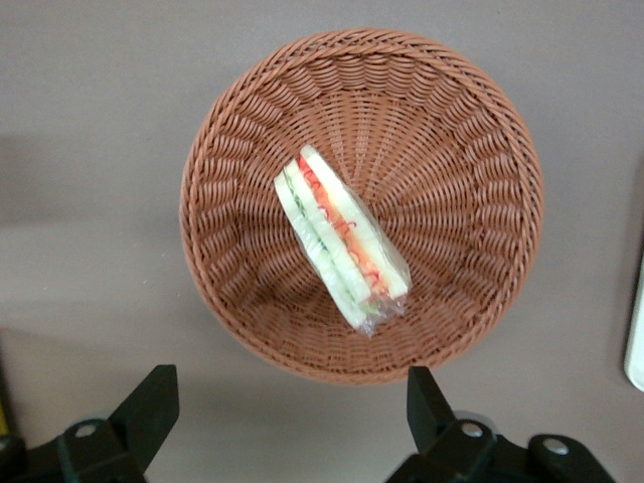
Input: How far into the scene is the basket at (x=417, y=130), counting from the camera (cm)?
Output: Approximately 33.3 centimetres
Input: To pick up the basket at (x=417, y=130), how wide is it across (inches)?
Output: Approximately 11.3 inches
